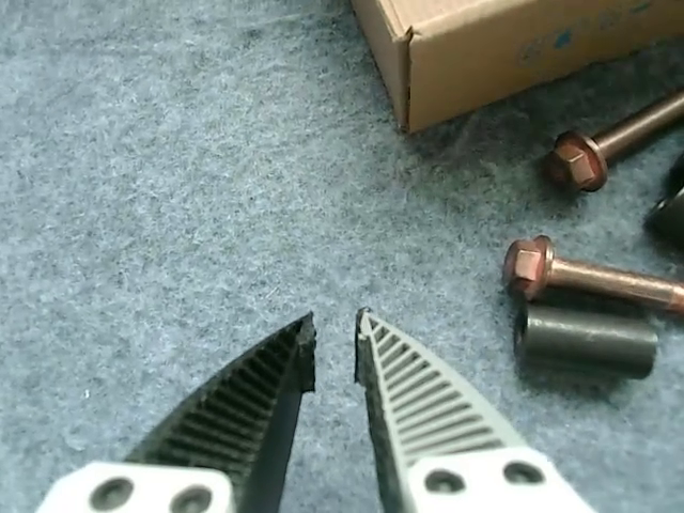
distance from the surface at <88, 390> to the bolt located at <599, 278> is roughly 170 millimetres
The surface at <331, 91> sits 177 millimetres from the camera.
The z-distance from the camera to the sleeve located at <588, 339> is 135 millimetres.
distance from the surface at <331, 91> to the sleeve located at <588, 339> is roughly 118 millimetres
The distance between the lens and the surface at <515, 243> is 145 millimetres.
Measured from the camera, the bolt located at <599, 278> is 141 millimetres away.
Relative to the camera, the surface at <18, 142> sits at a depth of 194 millimetres.
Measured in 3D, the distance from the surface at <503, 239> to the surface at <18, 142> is 190 millimetres.
